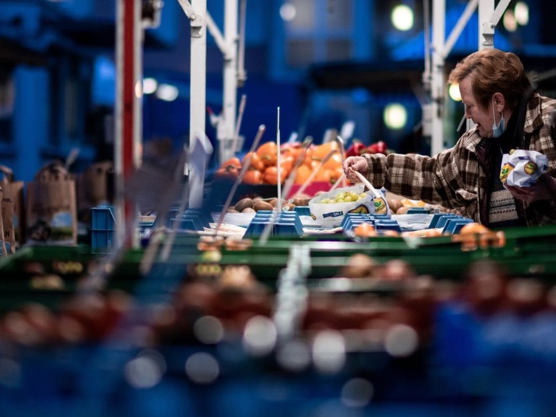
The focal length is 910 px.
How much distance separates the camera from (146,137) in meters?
20.6

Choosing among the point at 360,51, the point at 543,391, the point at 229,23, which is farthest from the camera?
the point at 360,51

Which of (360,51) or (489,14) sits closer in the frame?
(489,14)

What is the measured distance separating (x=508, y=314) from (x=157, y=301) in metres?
0.90

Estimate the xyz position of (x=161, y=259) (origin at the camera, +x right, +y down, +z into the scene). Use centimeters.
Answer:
(-38, 17, 297)

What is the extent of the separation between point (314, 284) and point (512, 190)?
5.86 feet

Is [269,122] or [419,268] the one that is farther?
[269,122]

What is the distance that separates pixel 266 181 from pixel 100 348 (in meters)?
4.36

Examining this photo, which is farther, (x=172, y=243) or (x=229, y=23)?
(x=229, y=23)

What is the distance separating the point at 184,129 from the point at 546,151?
1670 cm

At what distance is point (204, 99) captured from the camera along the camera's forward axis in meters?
6.49

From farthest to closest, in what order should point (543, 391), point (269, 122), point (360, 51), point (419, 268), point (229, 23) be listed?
point (360, 51)
point (269, 122)
point (229, 23)
point (419, 268)
point (543, 391)

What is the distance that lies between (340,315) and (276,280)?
29.2 inches

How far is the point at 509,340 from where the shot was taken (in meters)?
1.96

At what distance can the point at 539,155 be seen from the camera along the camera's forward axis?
154 inches

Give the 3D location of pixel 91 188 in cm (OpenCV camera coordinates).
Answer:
(-169, -18, 823)

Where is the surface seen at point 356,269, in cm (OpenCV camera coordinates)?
(24, 18, 277)

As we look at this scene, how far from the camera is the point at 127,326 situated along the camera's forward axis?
2.08m

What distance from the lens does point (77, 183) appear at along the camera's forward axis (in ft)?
28.2

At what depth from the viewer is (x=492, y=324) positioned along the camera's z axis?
2.03m

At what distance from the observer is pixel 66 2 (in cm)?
2016

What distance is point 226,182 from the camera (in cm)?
502

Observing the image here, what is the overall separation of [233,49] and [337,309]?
223 inches
